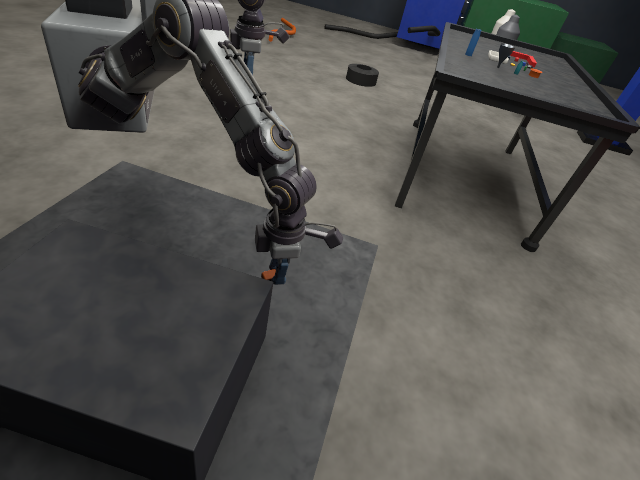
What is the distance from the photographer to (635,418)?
165.8 cm

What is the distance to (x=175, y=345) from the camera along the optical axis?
52.5cm

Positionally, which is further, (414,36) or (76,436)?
(414,36)

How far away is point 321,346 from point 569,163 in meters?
3.911

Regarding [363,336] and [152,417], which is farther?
[363,336]

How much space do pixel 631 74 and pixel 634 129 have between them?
20.608ft

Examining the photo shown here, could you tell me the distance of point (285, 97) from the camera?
144.06 inches

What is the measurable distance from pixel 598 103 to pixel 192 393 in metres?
2.661

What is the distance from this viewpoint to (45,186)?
210.0cm

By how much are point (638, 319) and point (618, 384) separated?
0.592m

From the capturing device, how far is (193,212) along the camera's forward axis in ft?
3.241

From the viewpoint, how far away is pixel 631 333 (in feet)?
6.744

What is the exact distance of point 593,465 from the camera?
1.466 meters

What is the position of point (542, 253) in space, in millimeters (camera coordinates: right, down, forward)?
(1437, 87, 2470)

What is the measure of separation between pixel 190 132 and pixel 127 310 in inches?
100.03

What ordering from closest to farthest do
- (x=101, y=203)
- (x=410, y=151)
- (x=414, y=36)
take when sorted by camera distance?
(x=101, y=203) < (x=410, y=151) < (x=414, y=36)

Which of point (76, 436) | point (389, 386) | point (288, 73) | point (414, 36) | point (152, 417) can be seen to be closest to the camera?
point (152, 417)

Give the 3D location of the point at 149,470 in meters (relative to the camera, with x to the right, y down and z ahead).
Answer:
(-0.229, 0.310, 0.514)

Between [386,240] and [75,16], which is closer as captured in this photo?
[75,16]

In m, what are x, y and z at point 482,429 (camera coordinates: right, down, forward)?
(0.635, 0.741, 1.495)

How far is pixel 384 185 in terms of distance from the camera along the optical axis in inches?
108.54

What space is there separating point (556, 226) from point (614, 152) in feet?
7.263

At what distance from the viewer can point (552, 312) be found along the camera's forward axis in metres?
2.068
